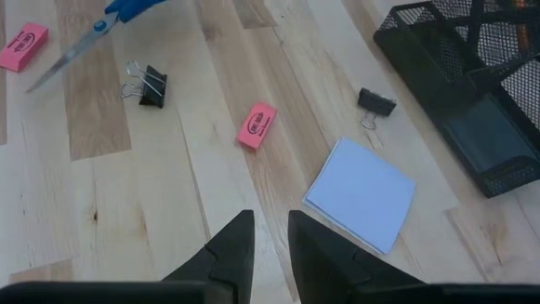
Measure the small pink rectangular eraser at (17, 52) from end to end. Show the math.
Physical size ~ 5.2 cm
Endpoints: (4, 68), (41, 25)
Size in the image = sqrt((41 - 4)**2 + (68 - 25)**2) = 57 px
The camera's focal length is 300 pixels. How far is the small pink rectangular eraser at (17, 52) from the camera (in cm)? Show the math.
Distance = focal length * physical size / size in the image = 300 * 5.2 / 57 = 27.4 cm
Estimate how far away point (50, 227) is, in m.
0.212
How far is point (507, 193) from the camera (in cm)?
27.6
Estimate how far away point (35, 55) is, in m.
0.269
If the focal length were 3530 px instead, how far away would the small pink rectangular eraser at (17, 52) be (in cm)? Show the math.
Distance = focal length * physical size / size in the image = 3530 * 5.2 / 57 = 322.0 cm
